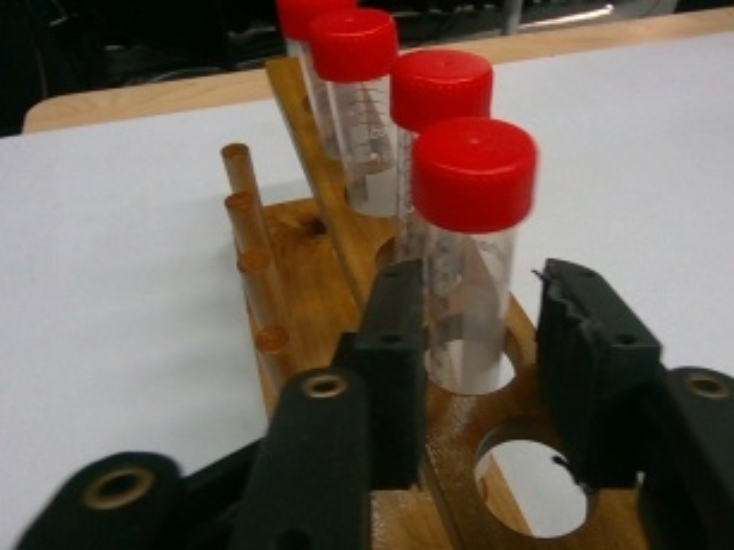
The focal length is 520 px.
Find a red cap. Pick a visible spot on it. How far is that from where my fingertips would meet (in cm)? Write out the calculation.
Where the fingertips would meet: pixel (479, 322), depth ≈ 11.4 cm
Red cap: pixel (474, 151), depth ≈ 7.9 cm
Ahead = object depth − fingertip depth = 7.9 − 11.4 = -3.5 cm
Right of the fingertips ≈ -0.4 cm
Down from the fingertips ≈ -2.8 cm
Distance = √(ahead² + right² + down²) = √((-3.5)² + (-0.4)² + (-2.8)²) = 4.5 cm
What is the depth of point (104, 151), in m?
0.313
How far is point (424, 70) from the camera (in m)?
0.100
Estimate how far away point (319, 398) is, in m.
0.066
